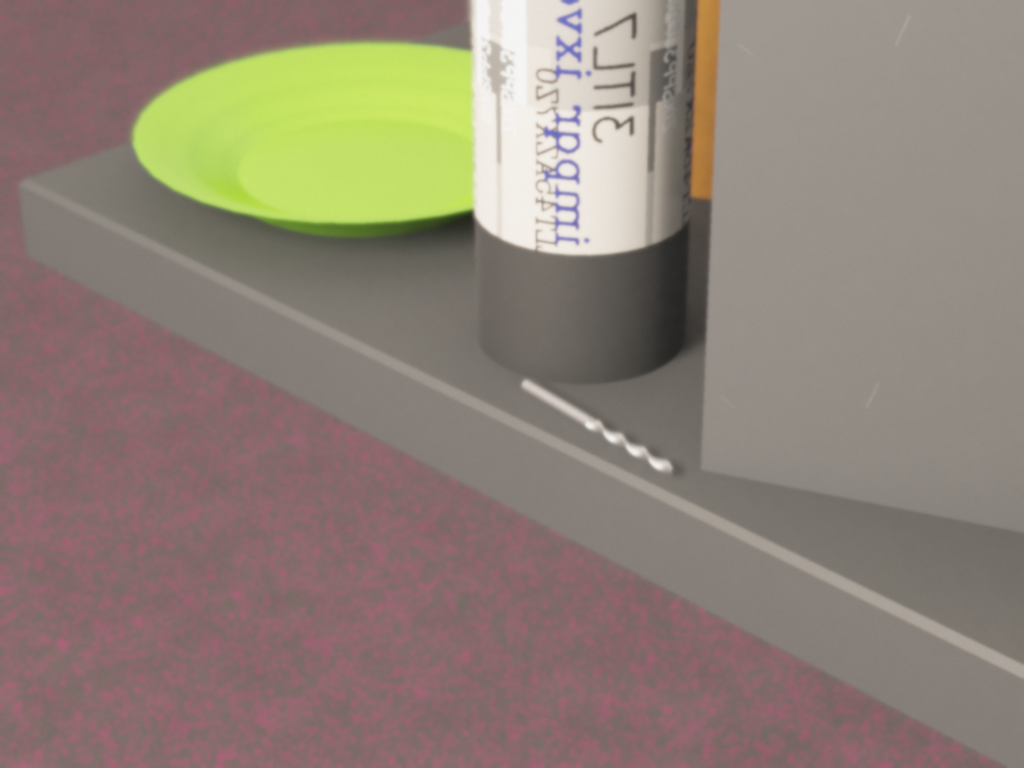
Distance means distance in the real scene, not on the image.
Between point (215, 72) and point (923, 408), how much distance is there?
0.322 meters

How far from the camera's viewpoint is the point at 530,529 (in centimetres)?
232.3

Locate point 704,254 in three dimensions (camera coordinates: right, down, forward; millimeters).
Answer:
(59, -40, 719)

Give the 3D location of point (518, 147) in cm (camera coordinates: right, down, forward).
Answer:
(0.2, -6.2, 62.0)

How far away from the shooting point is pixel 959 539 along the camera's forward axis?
579 mm

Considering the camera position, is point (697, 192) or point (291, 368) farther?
point (697, 192)

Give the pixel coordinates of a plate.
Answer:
(323, 138)

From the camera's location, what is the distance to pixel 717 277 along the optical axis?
0.580m

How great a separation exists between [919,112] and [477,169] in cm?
14.4

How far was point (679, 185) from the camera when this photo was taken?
0.634 m

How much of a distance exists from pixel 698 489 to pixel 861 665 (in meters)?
0.064

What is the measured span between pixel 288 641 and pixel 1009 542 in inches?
64.05

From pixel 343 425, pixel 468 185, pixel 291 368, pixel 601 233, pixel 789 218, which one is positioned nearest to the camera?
pixel 789 218

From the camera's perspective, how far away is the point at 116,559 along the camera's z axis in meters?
2.279

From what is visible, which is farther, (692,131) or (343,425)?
(343,425)

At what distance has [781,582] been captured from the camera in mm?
578

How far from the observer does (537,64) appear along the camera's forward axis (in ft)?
1.986

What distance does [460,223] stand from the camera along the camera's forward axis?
0.739 meters
